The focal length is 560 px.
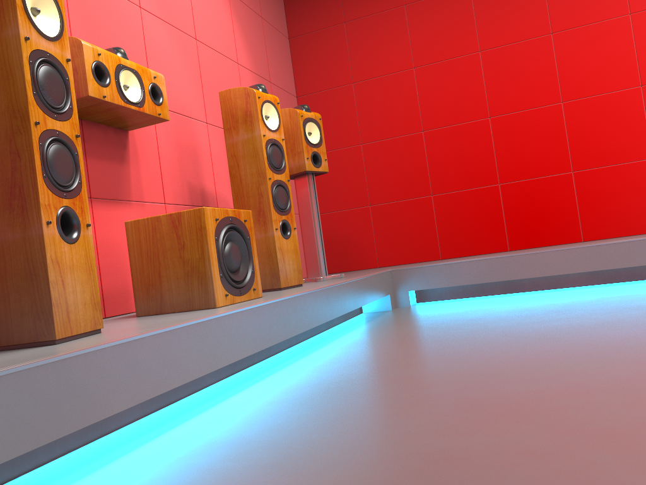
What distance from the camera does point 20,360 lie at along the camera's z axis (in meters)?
1.10

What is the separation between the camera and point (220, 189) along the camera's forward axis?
3306mm

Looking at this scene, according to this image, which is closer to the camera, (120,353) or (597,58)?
(120,353)

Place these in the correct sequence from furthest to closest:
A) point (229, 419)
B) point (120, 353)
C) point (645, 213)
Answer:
point (645, 213), point (229, 419), point (120, 353)

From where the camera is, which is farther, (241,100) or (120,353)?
(241,100)

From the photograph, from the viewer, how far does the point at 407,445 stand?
1052 millimetres

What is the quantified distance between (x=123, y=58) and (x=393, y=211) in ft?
8.46

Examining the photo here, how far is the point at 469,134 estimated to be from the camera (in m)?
4.20

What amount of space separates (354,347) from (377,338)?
0.58ft

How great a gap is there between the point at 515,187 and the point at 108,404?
3534 mm

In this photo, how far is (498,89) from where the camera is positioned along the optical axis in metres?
4.12

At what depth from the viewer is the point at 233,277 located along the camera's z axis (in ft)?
6.84

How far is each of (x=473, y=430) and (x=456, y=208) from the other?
3299 mm

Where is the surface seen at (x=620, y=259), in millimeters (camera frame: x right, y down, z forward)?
(1674, 94, 3149)

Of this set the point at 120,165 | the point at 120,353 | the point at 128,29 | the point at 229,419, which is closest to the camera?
the point at 120,353

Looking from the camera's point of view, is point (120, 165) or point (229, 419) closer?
point (229, 419)

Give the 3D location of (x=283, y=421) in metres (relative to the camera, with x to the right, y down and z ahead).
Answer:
(-0.09, 0.42, 1.33)

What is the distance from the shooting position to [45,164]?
1.40 m

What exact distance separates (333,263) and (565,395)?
3.40m

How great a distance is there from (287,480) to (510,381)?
27.8 inches

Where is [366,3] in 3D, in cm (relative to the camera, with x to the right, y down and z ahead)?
(35, -190, 446)

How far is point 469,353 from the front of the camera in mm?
1828

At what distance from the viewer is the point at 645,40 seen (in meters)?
3.79
